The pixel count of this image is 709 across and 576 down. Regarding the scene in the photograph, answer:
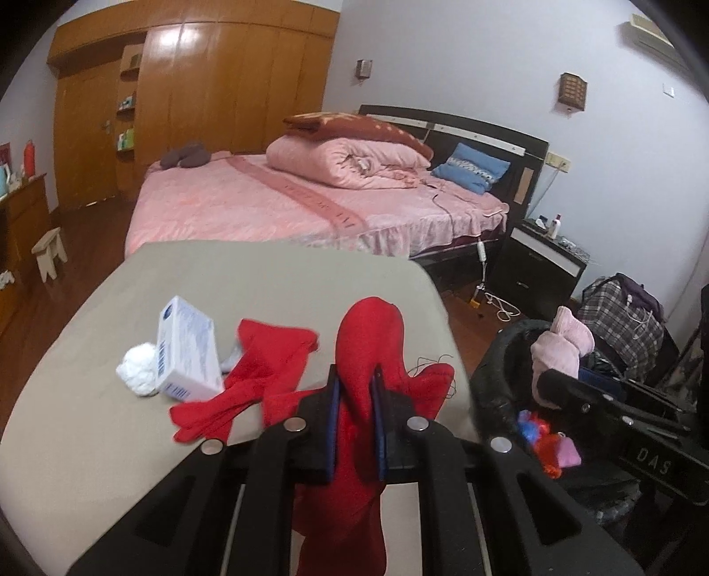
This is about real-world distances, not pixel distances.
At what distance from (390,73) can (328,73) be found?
1124 mm

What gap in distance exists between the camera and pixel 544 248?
1.17 m

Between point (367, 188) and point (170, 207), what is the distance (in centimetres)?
80.9

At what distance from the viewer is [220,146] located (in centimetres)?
241.1

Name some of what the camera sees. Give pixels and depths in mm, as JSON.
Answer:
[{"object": "red sock", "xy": [370, 336], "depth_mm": 111}]

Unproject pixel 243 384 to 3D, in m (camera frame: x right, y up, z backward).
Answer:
(-0.092, -0.069, -0.204)

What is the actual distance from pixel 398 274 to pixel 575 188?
161.9 centimetres

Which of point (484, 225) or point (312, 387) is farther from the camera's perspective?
point (484, 225)

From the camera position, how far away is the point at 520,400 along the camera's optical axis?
38.9cm

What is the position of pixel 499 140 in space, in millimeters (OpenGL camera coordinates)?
(993, 1106, -1421)

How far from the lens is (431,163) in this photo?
1.87m

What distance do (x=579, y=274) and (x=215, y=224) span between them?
1.59 metres

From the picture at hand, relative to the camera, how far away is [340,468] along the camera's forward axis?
8.4 centimetres

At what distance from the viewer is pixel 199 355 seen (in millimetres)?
211

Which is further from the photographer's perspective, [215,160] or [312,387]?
[215,160]

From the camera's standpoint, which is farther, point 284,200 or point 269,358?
point 284,200

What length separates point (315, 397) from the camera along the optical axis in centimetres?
9.4

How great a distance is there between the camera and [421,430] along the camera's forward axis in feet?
0.24
